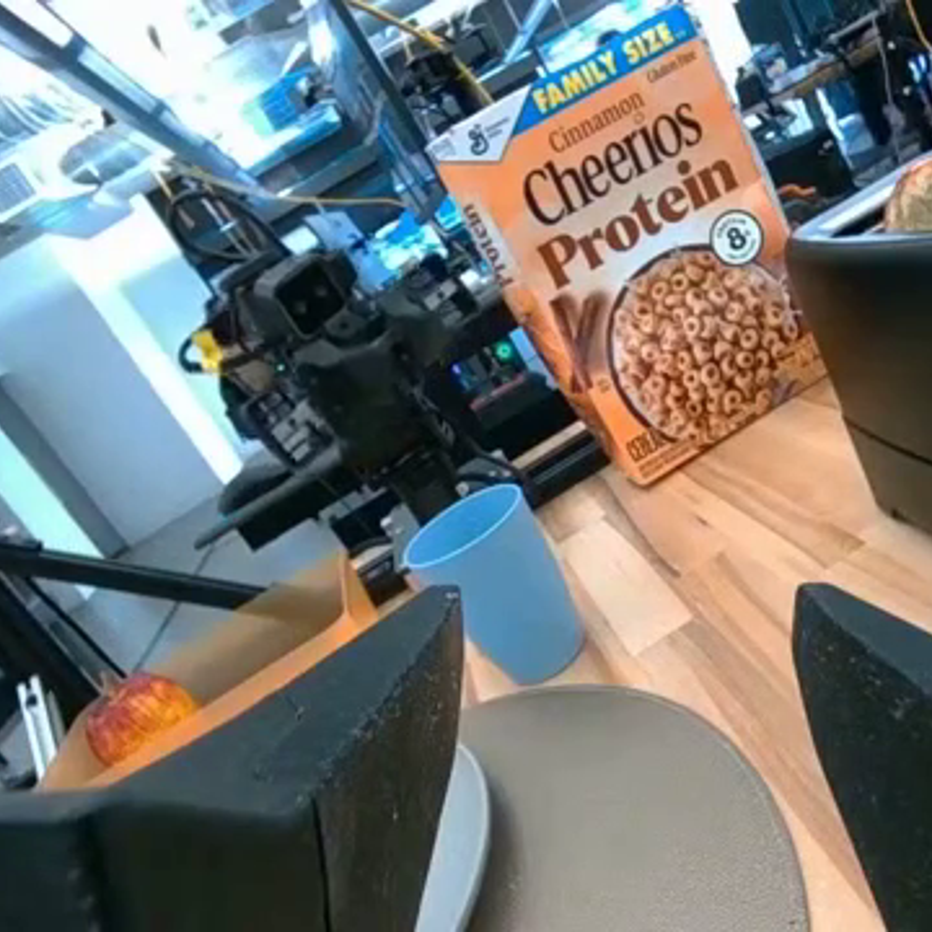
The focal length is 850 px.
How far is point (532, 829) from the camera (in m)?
0.382
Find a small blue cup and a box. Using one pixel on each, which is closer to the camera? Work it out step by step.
Small blue cup: at (480, 552), depth ≈ 46.7 cm
Box: at (601, 172), depth ≈ 58.4 cm
Compare the depths: 46.7 < 58.4
Answer: small blue cup
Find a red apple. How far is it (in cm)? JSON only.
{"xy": [146, 702], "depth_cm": 60.1}
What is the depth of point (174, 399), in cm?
536.7
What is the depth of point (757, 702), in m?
0.381
